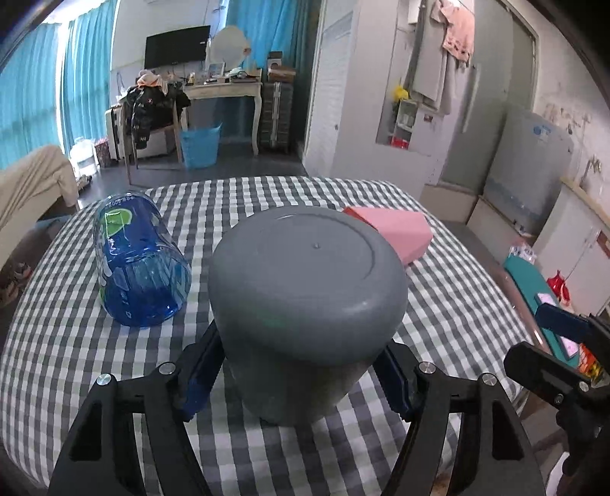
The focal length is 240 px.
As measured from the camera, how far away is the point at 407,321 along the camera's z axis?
17.6 cm

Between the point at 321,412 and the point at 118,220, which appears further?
the point at 118,220

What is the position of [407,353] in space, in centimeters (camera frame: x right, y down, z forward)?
(4.4, 3.6, 8.1)

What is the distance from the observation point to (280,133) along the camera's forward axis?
6.445ft

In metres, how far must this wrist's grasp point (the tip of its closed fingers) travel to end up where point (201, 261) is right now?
0.118

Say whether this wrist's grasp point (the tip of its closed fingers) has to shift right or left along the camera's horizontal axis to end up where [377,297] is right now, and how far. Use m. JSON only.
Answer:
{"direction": "right", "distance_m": 0.022}

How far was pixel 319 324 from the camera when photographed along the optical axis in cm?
5.4

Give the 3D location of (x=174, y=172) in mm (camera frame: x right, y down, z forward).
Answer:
(-991, -726, 1633)

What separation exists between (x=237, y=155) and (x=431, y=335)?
2.216 meters

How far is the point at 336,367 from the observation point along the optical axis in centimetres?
5.9

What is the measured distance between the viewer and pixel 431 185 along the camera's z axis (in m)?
1.254

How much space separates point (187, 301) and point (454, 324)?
23.3cm

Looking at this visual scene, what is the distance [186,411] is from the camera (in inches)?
2.26

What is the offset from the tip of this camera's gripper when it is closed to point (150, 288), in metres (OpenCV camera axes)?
(-0.095, -0.017, 0.000)

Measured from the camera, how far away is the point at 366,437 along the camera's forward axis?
10.7 cm

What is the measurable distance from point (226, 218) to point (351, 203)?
17.0 centimetres

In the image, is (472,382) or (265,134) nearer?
(472,382)

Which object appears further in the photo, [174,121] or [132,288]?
[174,121]

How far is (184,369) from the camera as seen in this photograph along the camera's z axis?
2.80 inches

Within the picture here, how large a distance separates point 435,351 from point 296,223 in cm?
15.9

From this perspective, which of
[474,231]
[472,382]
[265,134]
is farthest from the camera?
[265,134]

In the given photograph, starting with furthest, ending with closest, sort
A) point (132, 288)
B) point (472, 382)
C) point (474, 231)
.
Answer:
point (474, 231) → point (132, 288) → point (472, 382)

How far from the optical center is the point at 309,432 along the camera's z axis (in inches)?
4.28

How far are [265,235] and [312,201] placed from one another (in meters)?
0.240

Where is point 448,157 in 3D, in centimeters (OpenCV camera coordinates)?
(95.2, -65.3, 113.6)

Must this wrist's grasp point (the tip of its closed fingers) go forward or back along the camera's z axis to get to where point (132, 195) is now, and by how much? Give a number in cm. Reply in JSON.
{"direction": "forward", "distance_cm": 2.8}

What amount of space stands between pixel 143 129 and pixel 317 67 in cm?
131.9
